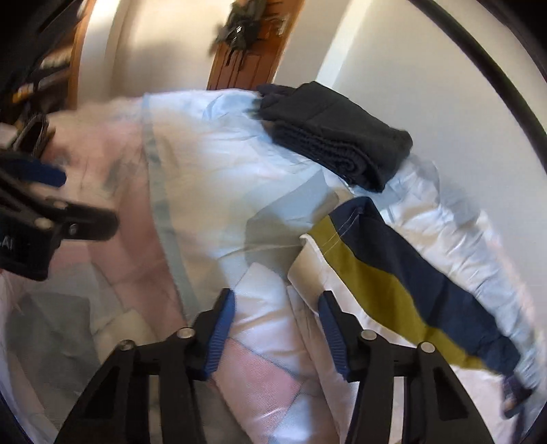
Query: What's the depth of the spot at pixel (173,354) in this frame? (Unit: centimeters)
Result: about 6.4 centimeters
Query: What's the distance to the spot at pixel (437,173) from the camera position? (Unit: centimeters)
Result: about 27.1 centimeters
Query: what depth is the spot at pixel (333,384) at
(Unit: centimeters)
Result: about 9.5 centimeters
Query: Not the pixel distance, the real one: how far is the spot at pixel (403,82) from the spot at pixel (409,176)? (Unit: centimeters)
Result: about 61.6 centimeters
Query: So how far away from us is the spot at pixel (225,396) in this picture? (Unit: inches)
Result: about 3.5 inches
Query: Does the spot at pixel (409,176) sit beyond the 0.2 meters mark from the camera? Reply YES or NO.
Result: YES
